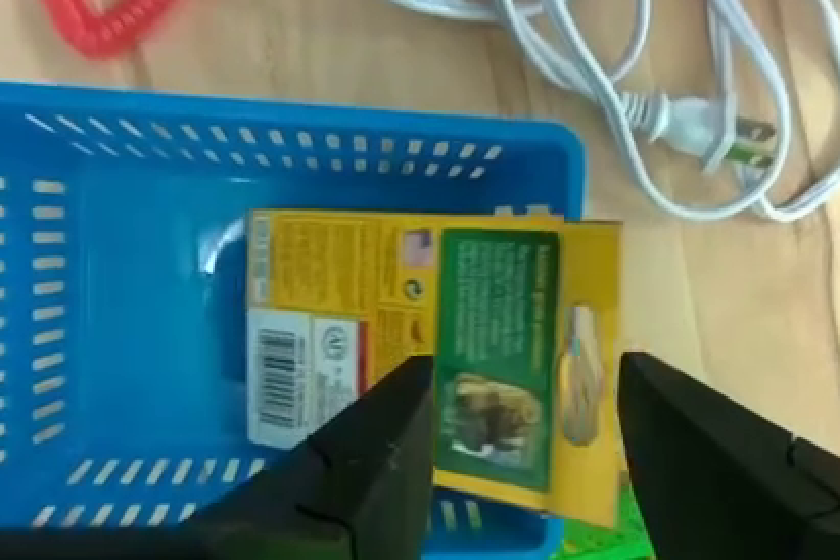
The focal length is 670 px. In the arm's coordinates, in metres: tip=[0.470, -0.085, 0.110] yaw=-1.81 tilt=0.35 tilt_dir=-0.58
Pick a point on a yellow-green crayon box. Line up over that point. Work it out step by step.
Yellow-green crayon box: pixel (495, 334)
Where the gripper would land: (505, 355)
Offset right in the image ≈ -0.001 m
Offset up in the image ≈ 0.004 m
Image right, in the arm's axes = (cos(yaw), sin(yaw)) = (cos(-1.81), sin(-1.81)) = (-0.237, -0.972)
Image up, in the arm's axes = (-sin(yaw), cos(yaw)) = (0.972, -0.237)
Move = offset right * image right + offset up * image up = -0.001 * (-0.237, -0.972) + 0.004 * (0.972, -0.237) = (0.004, 0.000) m
Goal = tip + move = (0.470, -0.085) + (0.004, 0.000) = (0.474, -0.085) m
Length of the move = sqrt(0.004^2 + 0.000^2) = 0.004 m
Lined up already (within 0.02 m)? 0.004 < 0.02, so yes
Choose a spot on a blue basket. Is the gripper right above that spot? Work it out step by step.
Blue basket: pixel (76, 323)
Where the gripper would land: (505, 355)
Offset right in the image ≈ -0.120 m
Offset up in the image ≈ 0.001 m
Image right, in the arm's axes = (cos(yaw), sin(yaw)) = (cos(-1.81), sin(-1.81)) = (-0.237, -0.972)
Image up, in the arm's axes = (-sin(yaw), cos(yaw)) = (0.972, -0.237)
Move = offset right * image right + offset up * image up = -0.120 * (-0.237, -0.972) + 0.001 * (0.972, -0.237) = (0.029, 0.116) m
Goal = tip + move = (0.470, -0.085) + (0.029, 0.116) = (0.499, 0.031) m
Length of the move = sqrt(0.029^2 + 0.116^2) = 0.120 m
Lined up (within 0.02 m)? 0.120 >= 0.02, so no
